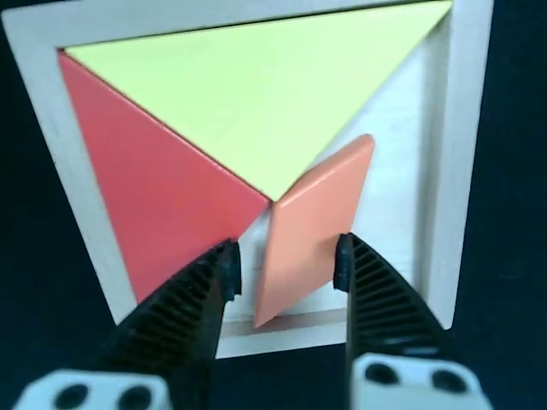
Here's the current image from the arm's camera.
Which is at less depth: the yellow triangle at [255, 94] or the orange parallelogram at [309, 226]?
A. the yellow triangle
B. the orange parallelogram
A

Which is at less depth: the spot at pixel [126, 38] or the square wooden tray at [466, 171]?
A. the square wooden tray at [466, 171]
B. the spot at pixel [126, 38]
B

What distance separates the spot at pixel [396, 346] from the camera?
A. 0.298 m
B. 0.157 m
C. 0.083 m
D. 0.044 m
C

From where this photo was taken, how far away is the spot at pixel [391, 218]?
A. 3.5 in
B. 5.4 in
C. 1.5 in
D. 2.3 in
B

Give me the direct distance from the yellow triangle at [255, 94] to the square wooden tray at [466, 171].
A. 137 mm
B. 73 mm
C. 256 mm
B

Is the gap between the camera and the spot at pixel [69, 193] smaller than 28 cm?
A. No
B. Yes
B

